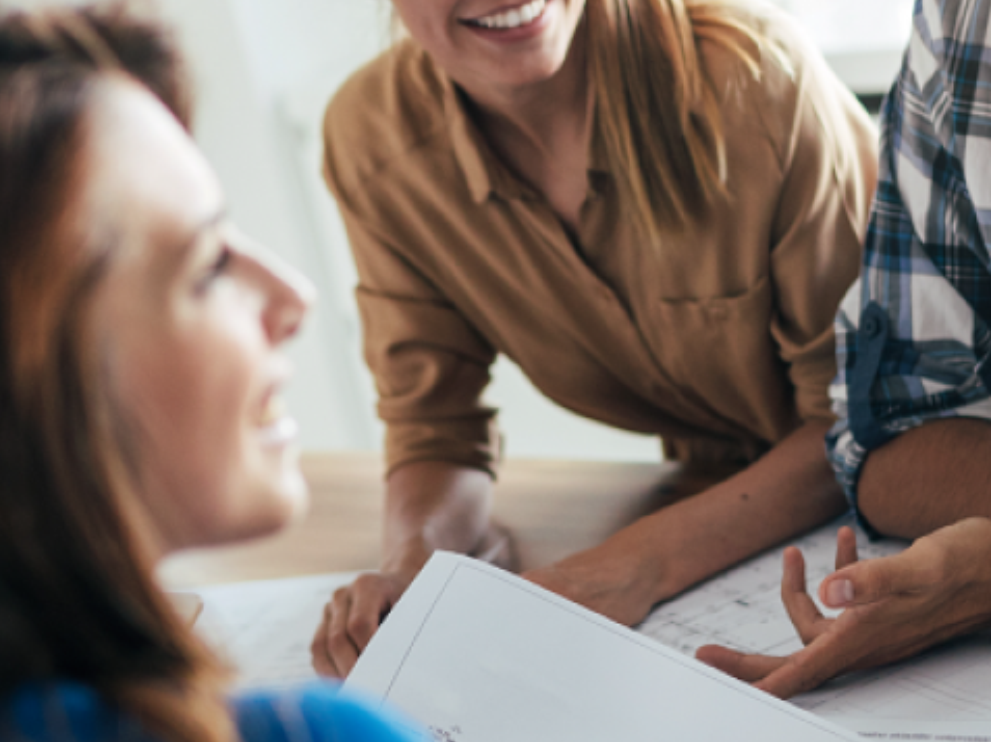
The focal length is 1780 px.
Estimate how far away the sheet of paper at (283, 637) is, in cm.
132.6
